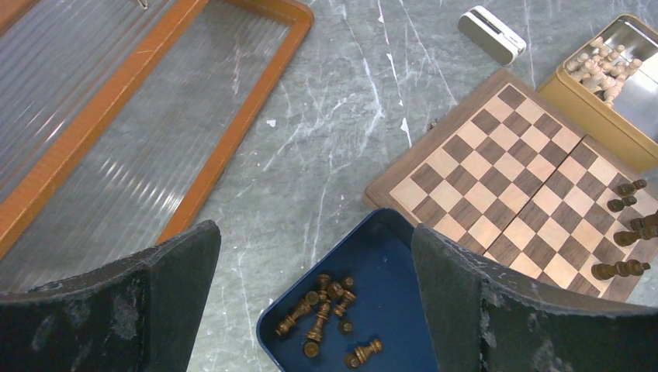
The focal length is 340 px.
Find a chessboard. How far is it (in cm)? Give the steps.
Position in the image: (506, 166)
Endpoints: (430, 131), (630, 290)
Size in pixels = sqrt((630 - 430)^2 + (290 - 131)^2) = 256 px
Actual size: about 28.7 cm
Distance from the camera = focal length * actual size / size in pixels = 340 * 28.7 / 256 = 38.1 cm
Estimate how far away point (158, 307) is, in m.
0.096
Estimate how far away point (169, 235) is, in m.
0.353
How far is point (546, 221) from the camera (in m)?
0.392
